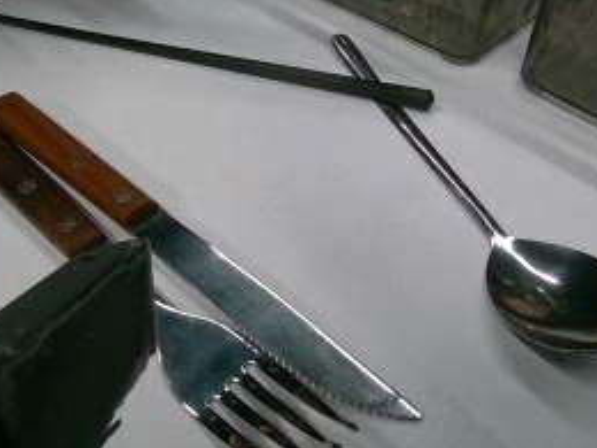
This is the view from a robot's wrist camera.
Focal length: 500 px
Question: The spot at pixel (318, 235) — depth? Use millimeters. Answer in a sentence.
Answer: The z-distance from the camera to the spot at pixel (318, 235) is 167 mm.

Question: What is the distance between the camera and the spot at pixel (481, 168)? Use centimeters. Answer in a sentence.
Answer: From the lens, the spot at pixel (481, 168) is about 17.9 cm away.

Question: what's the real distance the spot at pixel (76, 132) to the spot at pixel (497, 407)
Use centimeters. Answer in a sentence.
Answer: distance from the spot at pixel (76, 132) to the spot at pixel (497, 407) is roughly 18.8 cm

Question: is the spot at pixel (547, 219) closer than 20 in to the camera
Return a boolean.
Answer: True

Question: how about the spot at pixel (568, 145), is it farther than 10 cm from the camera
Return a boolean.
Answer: True

